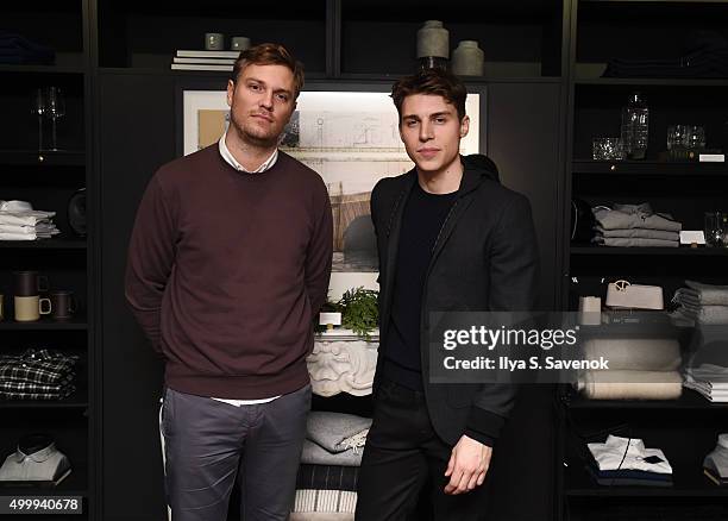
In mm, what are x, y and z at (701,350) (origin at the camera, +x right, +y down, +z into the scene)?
(1450, 386, 3271)

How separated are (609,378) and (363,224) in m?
1.20

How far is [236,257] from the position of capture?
7.09 ft

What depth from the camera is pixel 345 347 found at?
9.60 feet

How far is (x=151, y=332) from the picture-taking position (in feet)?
7.61

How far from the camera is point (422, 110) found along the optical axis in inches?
78.3

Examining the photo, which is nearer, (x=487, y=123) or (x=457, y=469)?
(x=457, y=469)

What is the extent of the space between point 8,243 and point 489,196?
1.98m

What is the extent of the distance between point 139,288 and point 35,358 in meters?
1.16

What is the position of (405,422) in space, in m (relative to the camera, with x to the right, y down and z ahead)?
(0.11, 0.43, 2.01)

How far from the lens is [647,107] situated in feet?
11.1

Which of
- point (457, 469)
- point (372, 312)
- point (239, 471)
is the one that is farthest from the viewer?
point (372, 312)

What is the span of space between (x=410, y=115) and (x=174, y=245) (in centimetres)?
79

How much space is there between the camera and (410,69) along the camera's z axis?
3418 mm

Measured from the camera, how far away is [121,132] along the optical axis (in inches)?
117

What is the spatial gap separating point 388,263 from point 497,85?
4.36 feet

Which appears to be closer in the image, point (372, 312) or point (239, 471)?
point (239, 471)

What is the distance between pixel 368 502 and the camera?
6.83 ft

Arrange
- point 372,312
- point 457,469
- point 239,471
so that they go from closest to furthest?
point 457,469
point 239,471
point 372,312

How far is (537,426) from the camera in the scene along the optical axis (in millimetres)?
3146

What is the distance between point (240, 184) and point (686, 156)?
191 centimetres

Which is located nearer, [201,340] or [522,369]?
[201,340]

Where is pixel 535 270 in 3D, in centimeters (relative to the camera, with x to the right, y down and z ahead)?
(44, 3, 193)
